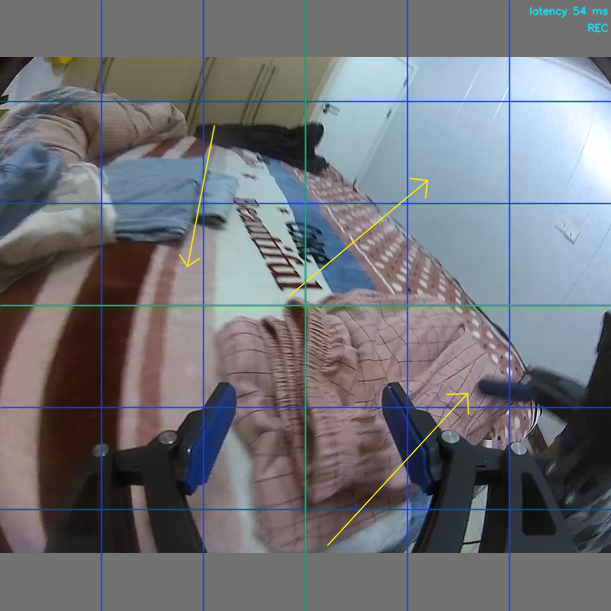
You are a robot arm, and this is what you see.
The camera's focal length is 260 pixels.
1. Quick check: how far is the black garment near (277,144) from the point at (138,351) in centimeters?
95.7
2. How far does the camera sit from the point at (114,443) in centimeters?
11.2
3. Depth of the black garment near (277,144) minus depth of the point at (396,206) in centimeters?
-141.8
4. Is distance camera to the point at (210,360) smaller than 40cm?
Yes
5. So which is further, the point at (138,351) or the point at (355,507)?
point at (138,351)
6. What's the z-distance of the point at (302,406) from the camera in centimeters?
15.5
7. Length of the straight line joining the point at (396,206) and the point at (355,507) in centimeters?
256.0
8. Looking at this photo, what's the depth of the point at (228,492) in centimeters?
12.4
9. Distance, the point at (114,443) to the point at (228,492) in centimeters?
8.3
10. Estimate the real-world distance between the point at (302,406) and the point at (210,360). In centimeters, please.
8.4
